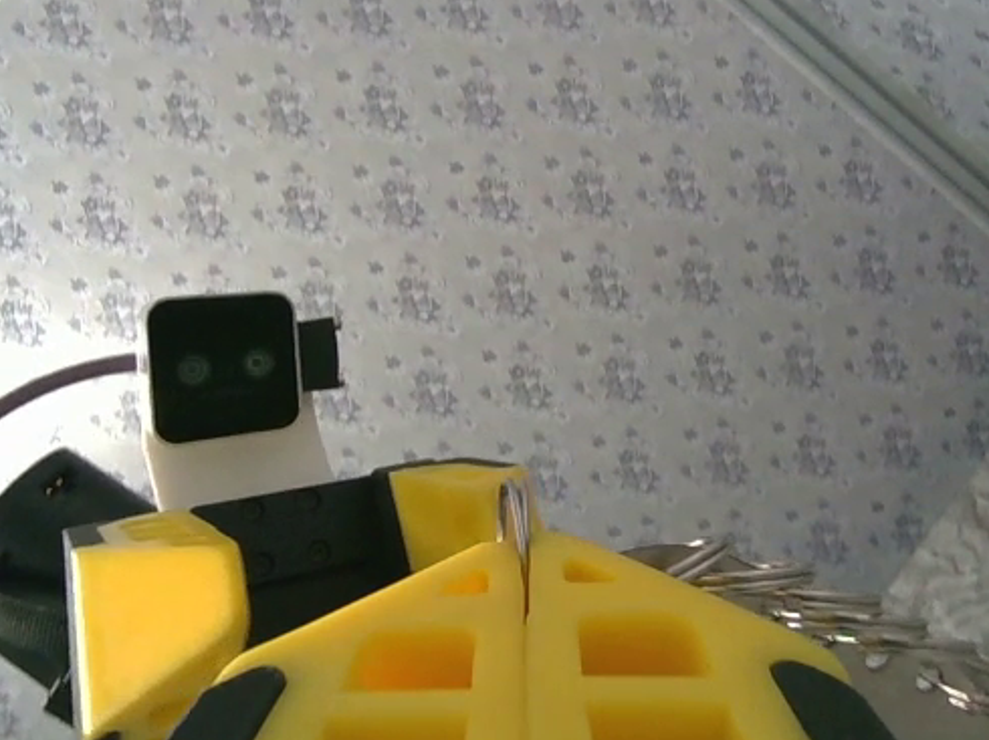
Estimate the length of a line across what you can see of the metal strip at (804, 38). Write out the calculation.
Real span ≈ 4.5 cm
Edges: (788, 58), (822, 19)
Span in pixels = sqrt((822 - 788)^2 + (58 - 19)^2) = 52 px
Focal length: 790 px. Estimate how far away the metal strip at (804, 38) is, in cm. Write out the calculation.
Distance from the camera = focal length * real span / span in pixels = 790 * 4.5 / 52 = 68.4 cm
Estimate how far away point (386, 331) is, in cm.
71.5
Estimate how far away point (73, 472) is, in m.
0.278
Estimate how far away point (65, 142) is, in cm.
68.7
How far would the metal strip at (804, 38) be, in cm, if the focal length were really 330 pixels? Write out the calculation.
Distance from the camera = focal length * real span / span in pixels = 330 * 4.5 / 52 = 28.6 cm
